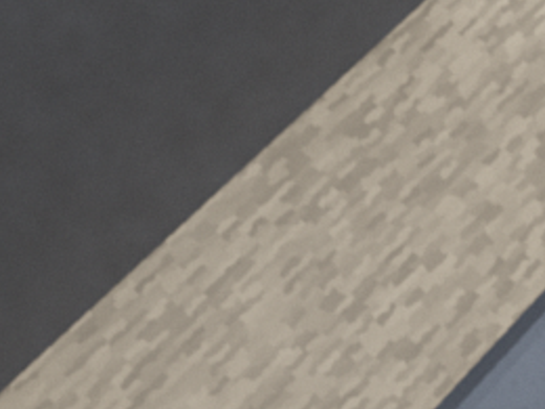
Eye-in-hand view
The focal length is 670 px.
how far the surface at (225, 376) from the surface at (124, 26)
(in meters) Leave out the unit.
Answer: 0.46
Tell me the distance between the camera and the surface at (441, 22). (in meters) Leave out the unit.
Answer: 0.97
At what distance from the camera does the surface at (225, 376) appear? (in meters) Leave out the unit.
Answer: 0.83
